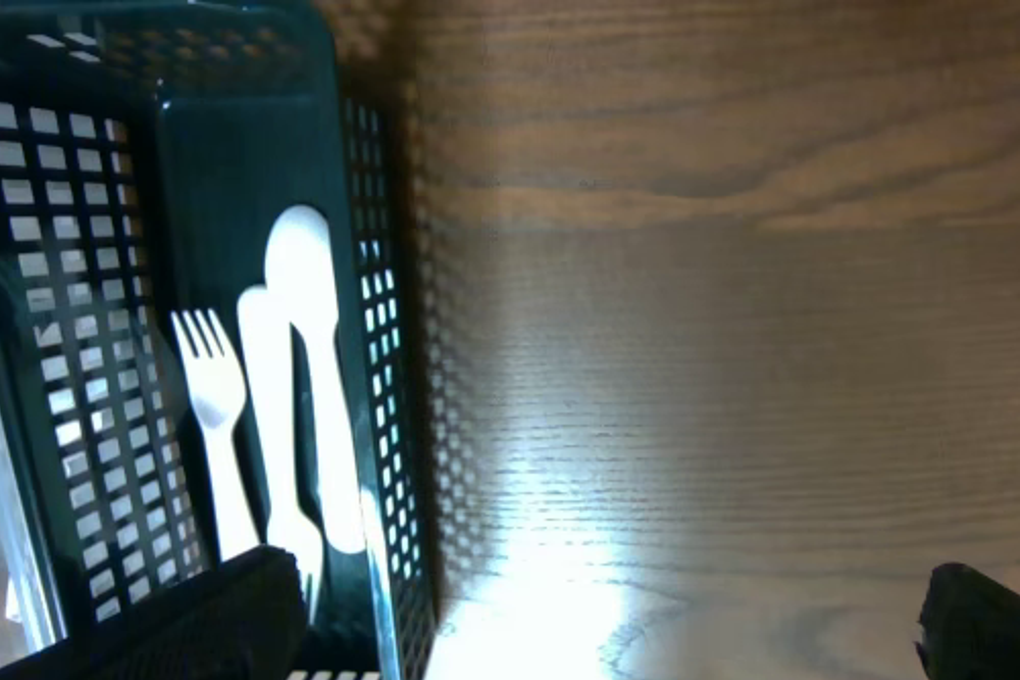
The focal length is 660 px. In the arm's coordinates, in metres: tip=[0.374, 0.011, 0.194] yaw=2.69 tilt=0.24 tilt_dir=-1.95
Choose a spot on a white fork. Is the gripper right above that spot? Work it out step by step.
White fork: at (215, 380)
Spot straight below the gripper: (617, 356)
Gap right in the picture ~ -0.180 m
Gap up in the picture ~ -0.011 m
Picture right, in the arm's axes = (cos(yaw), sin(yaw)) = (cos(2.69), sin(2.69)) = (-0.900, 0.436)
Picture up, in the arm's axes = (-sin(yaw), cos(yaw)) = (-0.436, -0.900)
Move = gap right * picture right + gap up * picture up = -0.180 * (-0.900, 0.436) + (-0.011) * (-0.436, -0.900) = (0.167, -0.069) m
New position = tip + move = (0.374, 0.011) + (0.167, -0.069) = (0.541, -0.058) m
Length of the move = sqrt(0.167**2 + (-0.069)**2) = 0.181 m
Lined up (within 0.02 m)? 0.181 >= 0.02, so no
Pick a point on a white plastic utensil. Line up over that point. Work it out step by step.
White plastic utensil: at (296, 264)
Spot straight below the gripper: (617, 356)
Gap right in the picture ~ -0.138 m
Gap up in the picture ~ 0.041 m
Picture right, in the arm's axes = (cos(yaw), sin(yaw)) = (cos(2.69), sin(2.69)) = (-0.900, 0.436)
Picture up, in the arm's axes = (-sin(yaw), cos(yaw)) = (-0.436, -0.900)
Move = gap right * picture right + gap up * picture up = -0.138 * (-0.900, 0.436) + 0.041 * (-0.436, -0.900) = (0.106, -0.097) m
New position = tip + move = (0.374, 0.011) + (0.106, -0.097) = (0.480, -0.086) m
Length of the move = sqrt(0.106**2 + (-0.097)**2) = 0.144 m
Lined up before moving (within 0.02 m)? 0.144 >= 0.02, so no
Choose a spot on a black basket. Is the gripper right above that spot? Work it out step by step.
Black basket: at (160, 123)
Spot straight below the gripper: (617, 356)
Gap right in the picture ~ -0.192 m
Gap up in the picture ~ 0.099 m
Picture right, in the arm's axes = (cos(yaw), sin(yaw)) = (cos(2.69), sin(2.69)) = (-0.900, 0.436)
Picture up, in the arm's axes = (-sin(yaw), cos(yaw)) = (-0.436, -0.900)
Move = gap right * picture right + gap up * picture up = -0.192 * (-0.900, 0.436) + 0.099 * (-0.436, -0.900) = (0.130, -0.173) m
New position = tip + move = (0.374, 0.011) + (0.130, -0.173) = (0.504, -0.162) m
Length of the move = sqrt(0.130**2 + (-0.173)**2) = 0.216 m
Lined up (within 0.02 m)? 0.216 >= 0.02, so no
